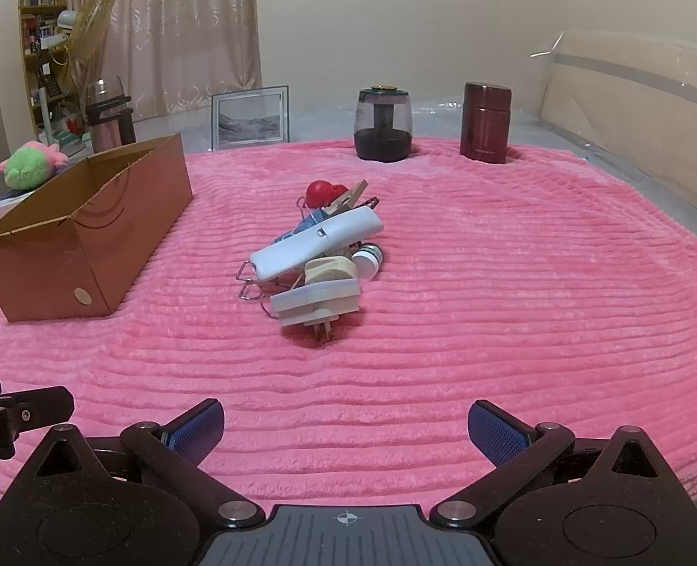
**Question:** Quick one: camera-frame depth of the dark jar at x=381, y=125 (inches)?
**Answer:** 29.0

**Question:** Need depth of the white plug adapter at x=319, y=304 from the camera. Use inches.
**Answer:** 11.9

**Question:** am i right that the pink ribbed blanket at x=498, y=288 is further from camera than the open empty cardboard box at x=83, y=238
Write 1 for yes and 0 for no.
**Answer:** 1

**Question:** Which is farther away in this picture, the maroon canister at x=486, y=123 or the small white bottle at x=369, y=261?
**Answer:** maroon canister

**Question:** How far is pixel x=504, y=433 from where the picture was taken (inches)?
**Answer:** 3.8

